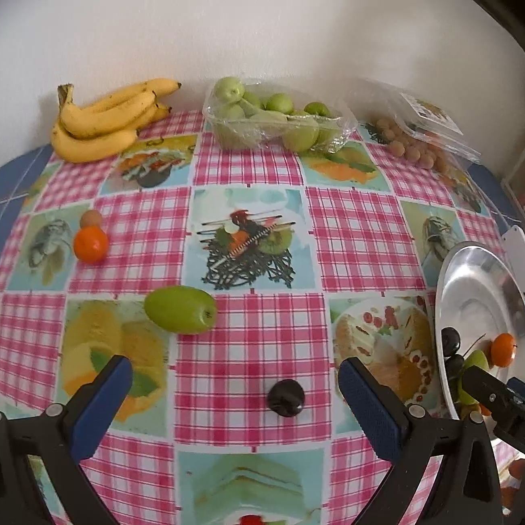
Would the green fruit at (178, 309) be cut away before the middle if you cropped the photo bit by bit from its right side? no
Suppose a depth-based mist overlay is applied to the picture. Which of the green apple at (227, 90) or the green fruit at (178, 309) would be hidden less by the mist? the green fruit
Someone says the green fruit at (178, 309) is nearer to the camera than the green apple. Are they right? yes
